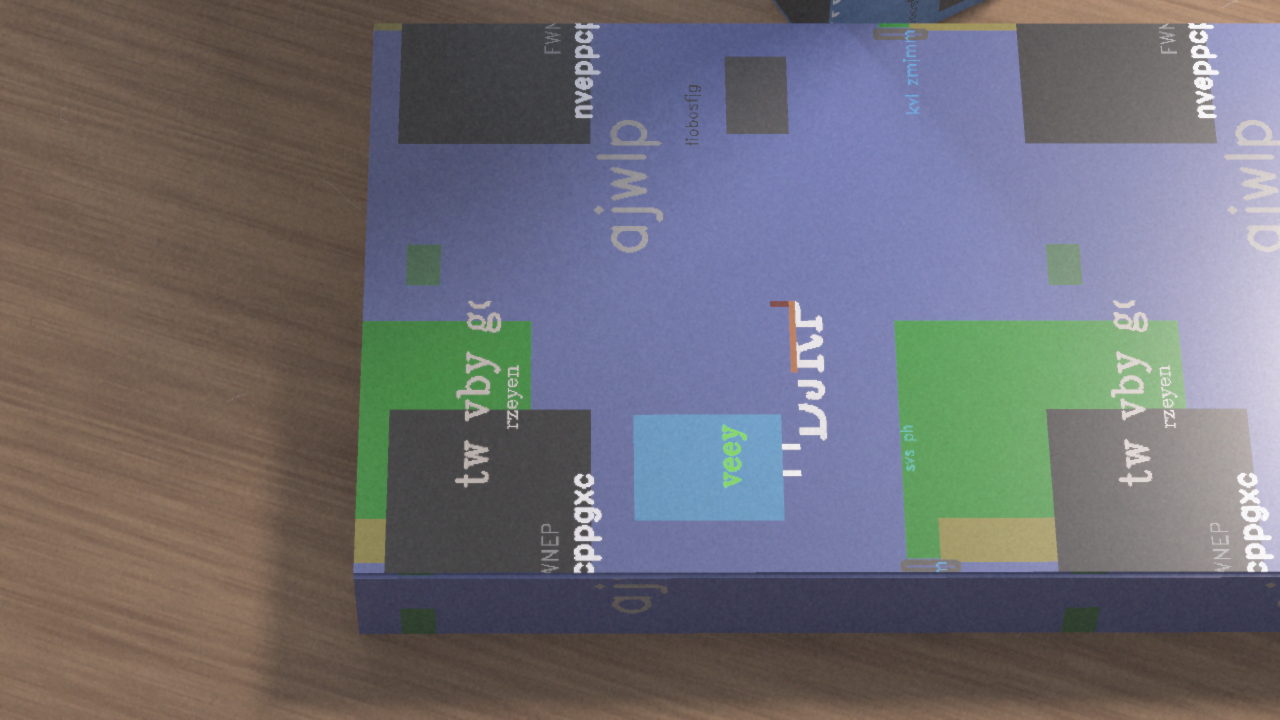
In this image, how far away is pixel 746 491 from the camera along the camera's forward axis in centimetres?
91.7

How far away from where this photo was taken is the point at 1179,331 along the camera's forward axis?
0.94m

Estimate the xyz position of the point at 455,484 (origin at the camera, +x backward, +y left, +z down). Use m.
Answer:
(-0.917, 0.044, 0.029)

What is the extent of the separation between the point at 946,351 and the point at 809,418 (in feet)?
0.13

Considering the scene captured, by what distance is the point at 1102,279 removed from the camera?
0.95m

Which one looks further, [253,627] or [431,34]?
[431,34]

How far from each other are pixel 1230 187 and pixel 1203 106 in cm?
2.6

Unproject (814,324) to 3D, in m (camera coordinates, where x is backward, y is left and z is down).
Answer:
(-0.943, -0.042, -0.009)

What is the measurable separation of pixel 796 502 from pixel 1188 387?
0.10 metres

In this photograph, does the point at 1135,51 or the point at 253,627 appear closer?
the point at 253,627

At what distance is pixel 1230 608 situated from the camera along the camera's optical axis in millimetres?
919

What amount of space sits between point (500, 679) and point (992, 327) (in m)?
0.15

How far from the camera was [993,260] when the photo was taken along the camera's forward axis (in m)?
0.95

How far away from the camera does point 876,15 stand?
3.312 feet

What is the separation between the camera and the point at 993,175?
0.97 m

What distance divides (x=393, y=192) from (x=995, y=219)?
0.491 ft

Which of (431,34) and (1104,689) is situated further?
(431,34)

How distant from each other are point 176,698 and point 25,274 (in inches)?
5.11

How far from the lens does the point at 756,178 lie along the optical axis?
96.7cm

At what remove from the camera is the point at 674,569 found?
90.5 cm

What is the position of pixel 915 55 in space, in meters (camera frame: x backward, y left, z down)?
(-0.989, -0.070, -0.078)
